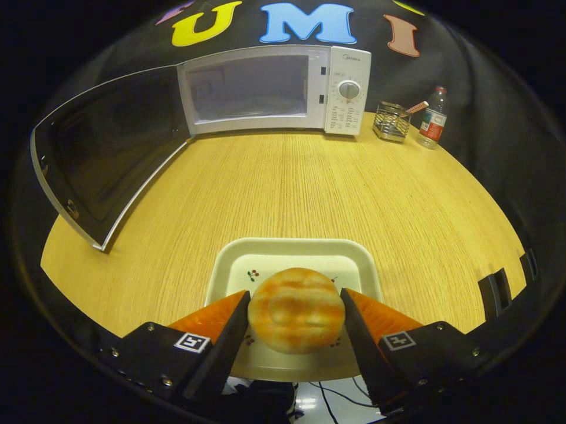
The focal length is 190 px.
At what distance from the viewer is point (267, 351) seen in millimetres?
115

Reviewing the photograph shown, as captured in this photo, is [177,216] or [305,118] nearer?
[177,216]

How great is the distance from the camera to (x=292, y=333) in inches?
3.57

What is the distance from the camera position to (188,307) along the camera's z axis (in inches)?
5.71

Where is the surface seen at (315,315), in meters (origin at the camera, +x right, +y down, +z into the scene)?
(0.018, 0.069, 0.097)

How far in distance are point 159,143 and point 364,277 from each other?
425 mm

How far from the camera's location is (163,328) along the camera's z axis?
0.219 feet

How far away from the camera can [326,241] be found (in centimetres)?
17.1

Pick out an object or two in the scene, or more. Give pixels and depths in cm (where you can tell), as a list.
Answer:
- round dial (349,90): 27.1 cm
- plastic water bottle (432,118)
- wooden table (297,183): 26.5 cm
- round golden bun (296,311): 10.0 cm
- white microwave (273,88)
- wire holder (391,122)

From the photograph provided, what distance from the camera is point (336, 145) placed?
34.9cm

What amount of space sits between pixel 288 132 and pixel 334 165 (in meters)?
0.17

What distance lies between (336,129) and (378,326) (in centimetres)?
38.8

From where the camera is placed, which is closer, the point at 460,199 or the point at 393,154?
the point at 460,199

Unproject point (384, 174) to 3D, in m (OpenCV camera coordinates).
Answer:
(0.162, -0.071, 0.277)

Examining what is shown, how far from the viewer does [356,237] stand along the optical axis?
0.637 feet

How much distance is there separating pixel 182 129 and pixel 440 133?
624mm

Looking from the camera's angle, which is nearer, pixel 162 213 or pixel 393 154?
pixel 162 213

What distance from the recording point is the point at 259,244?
7.05 inches
